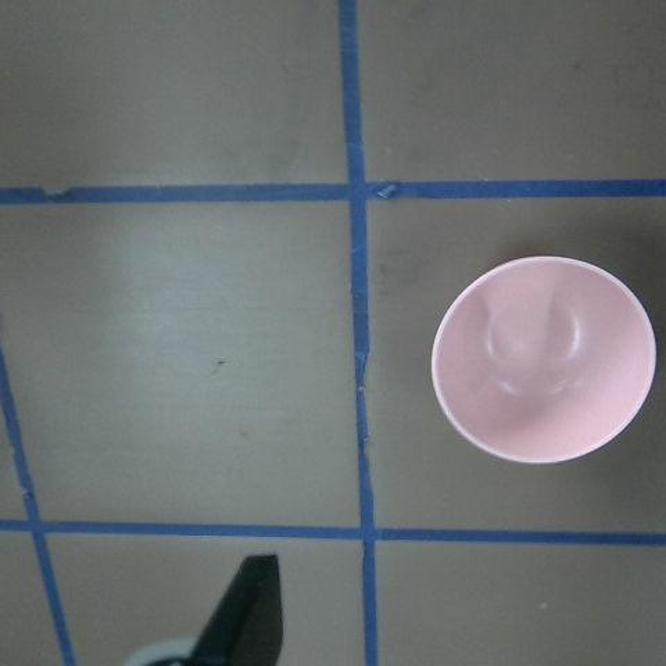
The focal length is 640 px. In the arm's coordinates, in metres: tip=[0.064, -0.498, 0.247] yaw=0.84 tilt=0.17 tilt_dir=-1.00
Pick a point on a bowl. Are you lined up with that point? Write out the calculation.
Bowl: at (543, 354)
Going straight down, the gripper lands at: (464, 334)
Gap right in the image ≈ 0.048 m
Gap up in the image ≈ -0.019 m
Image right, in the arm's axes = (cos(yaw), sin(yaw)) = (cos(0.84), sin(0.84)) = (0.667, 0.745)
Image up, in the arm's axes = (-sin(yaw), cos(yaw)) = (-0.745, 0.667)
Move = gap right * image right + gap up * image up = 0.048 * (0.667, 0.745) + (-0.019) * (-0.745, 0.667) = (0.046, 0.023) m
Goal = tip + move = (0.064, -0.498) + (0.046, 0.023) = (0.110, -0.475) m
Distance to move = sqrt(0.046^2 + 0.023^2) = 0.051 m
Lined up (within 0.02 m)? 0.051 >= 0.02, so no
